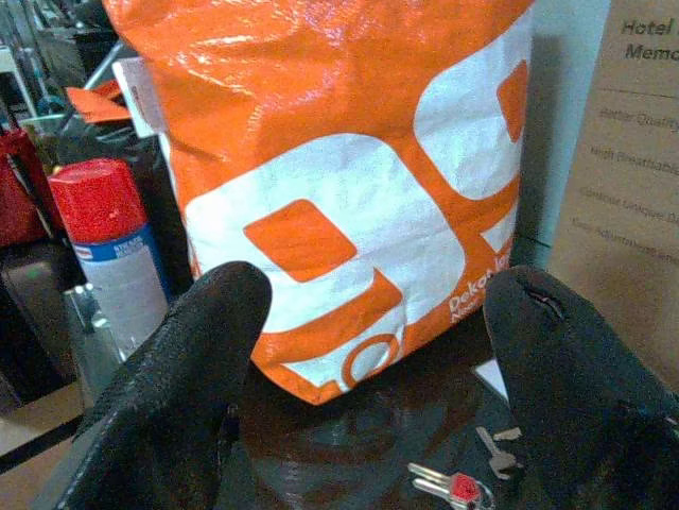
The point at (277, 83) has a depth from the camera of 9.4 inches.
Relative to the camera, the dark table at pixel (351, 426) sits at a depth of 13.5 inches.
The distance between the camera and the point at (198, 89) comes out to 9.6 inches.
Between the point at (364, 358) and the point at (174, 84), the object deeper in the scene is the point at (364, 358).
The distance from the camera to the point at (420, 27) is 9.8 inches.
